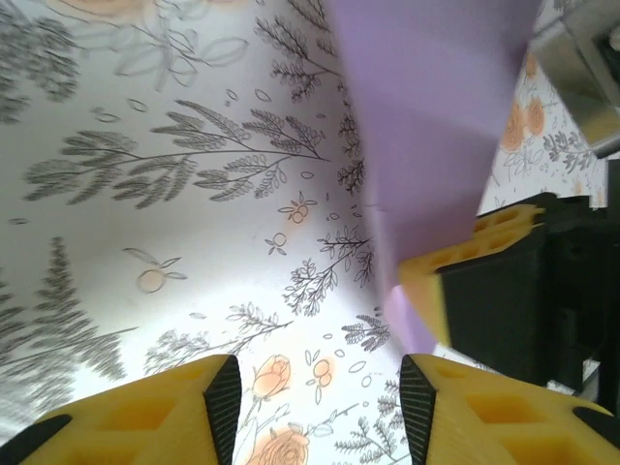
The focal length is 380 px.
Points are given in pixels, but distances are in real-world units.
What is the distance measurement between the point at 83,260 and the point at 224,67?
8.3 centimetres

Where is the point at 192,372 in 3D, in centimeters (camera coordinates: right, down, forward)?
(-2.6, 3.0, 8.0)

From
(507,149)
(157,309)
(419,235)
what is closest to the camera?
(157,309)

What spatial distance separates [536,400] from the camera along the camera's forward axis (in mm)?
65

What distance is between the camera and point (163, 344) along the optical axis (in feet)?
0.430

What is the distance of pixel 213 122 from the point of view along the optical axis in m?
0.138

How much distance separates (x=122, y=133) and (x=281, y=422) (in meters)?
0.130

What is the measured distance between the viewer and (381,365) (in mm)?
198

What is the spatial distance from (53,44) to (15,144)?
3.1cm

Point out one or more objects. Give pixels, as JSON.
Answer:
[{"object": "plane", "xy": [436, 127]}]

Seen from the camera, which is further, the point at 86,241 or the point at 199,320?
the point at 199,320

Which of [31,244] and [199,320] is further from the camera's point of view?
[199,320]

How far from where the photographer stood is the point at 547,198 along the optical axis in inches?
5.74

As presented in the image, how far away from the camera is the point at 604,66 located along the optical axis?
0.092 meters

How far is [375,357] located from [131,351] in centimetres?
11.9

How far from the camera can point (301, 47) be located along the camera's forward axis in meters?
0.160

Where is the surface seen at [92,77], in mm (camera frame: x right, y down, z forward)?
(-68, -48, 115)

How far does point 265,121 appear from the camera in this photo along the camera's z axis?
15.1cm
